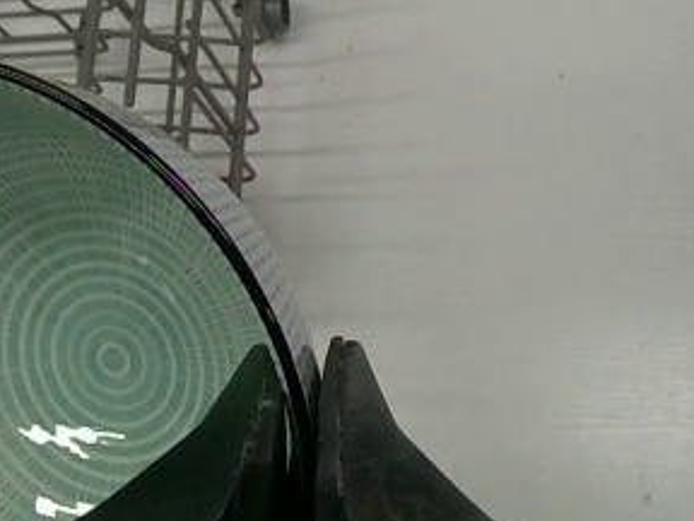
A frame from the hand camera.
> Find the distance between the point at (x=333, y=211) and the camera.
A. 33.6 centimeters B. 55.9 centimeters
B
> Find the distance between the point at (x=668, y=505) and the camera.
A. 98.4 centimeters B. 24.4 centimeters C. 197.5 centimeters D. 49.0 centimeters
D
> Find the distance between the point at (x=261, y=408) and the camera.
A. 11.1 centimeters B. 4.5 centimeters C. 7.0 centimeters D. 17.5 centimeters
A
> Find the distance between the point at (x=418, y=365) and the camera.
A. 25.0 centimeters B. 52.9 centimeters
B
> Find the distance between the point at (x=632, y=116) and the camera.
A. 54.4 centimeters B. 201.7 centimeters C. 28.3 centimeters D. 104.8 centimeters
A
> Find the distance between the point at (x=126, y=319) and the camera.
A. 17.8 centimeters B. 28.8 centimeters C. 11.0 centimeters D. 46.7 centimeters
A
